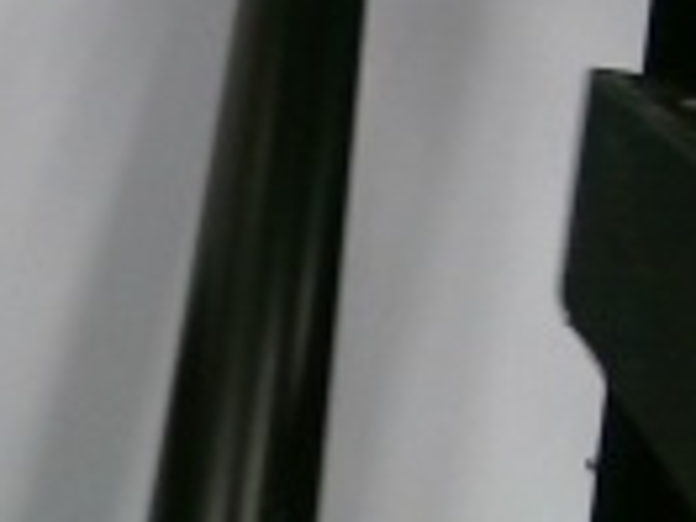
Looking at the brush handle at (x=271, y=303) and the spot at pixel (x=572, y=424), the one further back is the spot at pixel (x=572, y=424).
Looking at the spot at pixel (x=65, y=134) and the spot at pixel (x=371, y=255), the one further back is the spot at pixel (x=371, y=255).
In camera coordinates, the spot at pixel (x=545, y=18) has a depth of 0.226 m.
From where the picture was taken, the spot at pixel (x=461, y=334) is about 0.197 m away.
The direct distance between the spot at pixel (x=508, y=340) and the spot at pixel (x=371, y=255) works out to 0.031 m.
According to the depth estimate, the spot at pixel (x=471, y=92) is 0.209 m from the camera.
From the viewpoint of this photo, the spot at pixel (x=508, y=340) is 0.204 m away.
